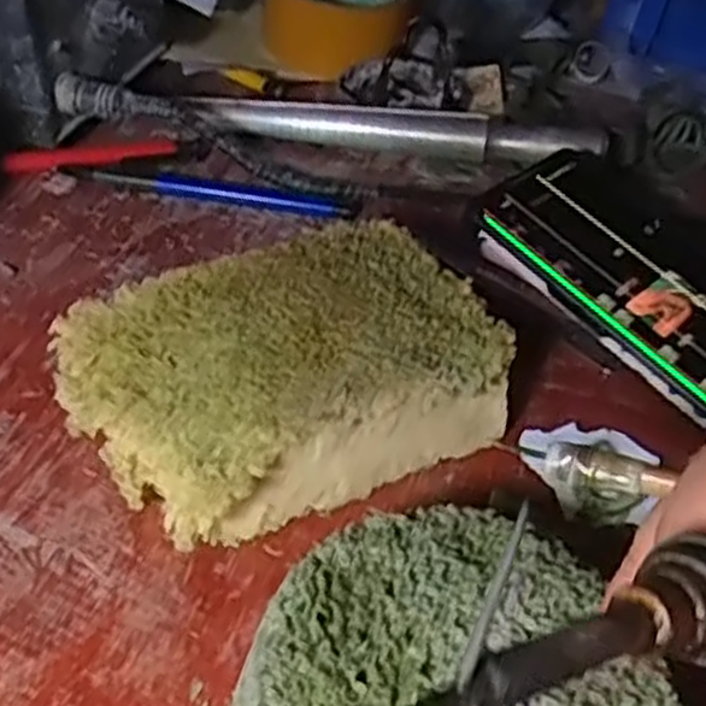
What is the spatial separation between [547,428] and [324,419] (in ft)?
0.326

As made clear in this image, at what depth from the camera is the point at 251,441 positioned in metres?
0.275

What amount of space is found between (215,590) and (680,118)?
347 millimetres

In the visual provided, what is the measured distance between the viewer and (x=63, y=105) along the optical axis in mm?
416

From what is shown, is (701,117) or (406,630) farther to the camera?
(701,117)

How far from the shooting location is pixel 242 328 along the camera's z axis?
0.303 meters

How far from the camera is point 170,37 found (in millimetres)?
489

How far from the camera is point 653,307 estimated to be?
36.0 centimetres

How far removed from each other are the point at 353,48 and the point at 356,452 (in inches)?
11.08

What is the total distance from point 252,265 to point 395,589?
0.133 metres

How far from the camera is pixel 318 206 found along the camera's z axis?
0.419m

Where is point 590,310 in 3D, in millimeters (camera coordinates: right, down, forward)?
(90, -16, 355)

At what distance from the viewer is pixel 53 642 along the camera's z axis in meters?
0.266

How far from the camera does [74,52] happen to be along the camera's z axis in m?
0.416

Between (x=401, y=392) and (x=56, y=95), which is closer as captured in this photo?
(x=401, y=392)

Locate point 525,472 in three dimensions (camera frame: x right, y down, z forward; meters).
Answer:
(0.060, 0.042, 0.328)

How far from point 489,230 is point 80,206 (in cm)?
18.2

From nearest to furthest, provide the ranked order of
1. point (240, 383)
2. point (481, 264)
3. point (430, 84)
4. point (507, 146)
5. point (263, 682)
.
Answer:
point (263, 682), point (240, 383), point (481, 264), point (507, 146), point (430, 84)

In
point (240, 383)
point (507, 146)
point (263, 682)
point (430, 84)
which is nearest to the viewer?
point (263, 682)

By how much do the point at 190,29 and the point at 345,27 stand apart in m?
0.084

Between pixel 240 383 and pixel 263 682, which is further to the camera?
pixel 240 383

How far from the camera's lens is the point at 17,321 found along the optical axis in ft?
1.168

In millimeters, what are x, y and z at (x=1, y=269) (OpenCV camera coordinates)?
(-143, -34, 374)
